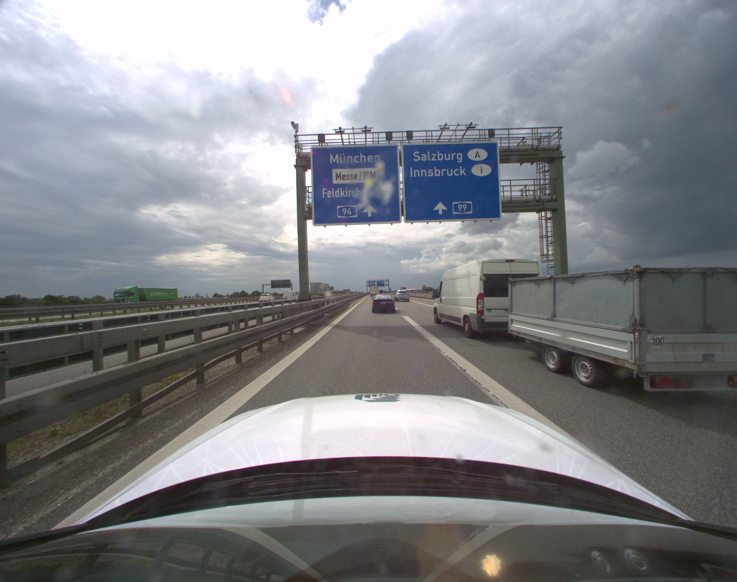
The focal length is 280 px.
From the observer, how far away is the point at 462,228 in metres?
14.9

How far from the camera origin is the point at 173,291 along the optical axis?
6153 centimetres

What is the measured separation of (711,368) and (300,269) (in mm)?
14549

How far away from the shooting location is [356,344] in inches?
317

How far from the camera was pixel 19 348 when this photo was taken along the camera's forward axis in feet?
7.70

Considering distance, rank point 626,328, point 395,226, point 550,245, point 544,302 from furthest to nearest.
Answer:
point 550,245 → point 395,226 → point 544,302 → point 626,328

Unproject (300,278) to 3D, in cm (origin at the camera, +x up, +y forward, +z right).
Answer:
(61, 1517, -404)

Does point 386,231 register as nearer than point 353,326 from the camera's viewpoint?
No

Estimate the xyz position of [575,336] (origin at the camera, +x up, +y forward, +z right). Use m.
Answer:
(-0.74, 4.41, 3.23)

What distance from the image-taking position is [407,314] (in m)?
17.8

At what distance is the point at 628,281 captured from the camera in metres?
3.54

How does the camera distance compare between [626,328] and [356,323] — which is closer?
[626,328]

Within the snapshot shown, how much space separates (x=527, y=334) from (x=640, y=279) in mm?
2628

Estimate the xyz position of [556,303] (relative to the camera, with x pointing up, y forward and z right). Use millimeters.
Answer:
(-243, 4847, 3222)

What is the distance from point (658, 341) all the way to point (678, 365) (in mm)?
301

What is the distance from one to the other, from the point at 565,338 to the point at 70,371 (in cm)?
980

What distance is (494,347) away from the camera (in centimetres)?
725

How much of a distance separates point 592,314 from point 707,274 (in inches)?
51.1

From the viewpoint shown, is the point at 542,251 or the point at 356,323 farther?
the point at 542,251

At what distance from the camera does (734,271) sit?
115 inches

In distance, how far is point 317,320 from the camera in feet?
47.4

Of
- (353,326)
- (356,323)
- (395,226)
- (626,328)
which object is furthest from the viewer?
(395,226)

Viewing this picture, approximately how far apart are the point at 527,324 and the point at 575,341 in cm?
136
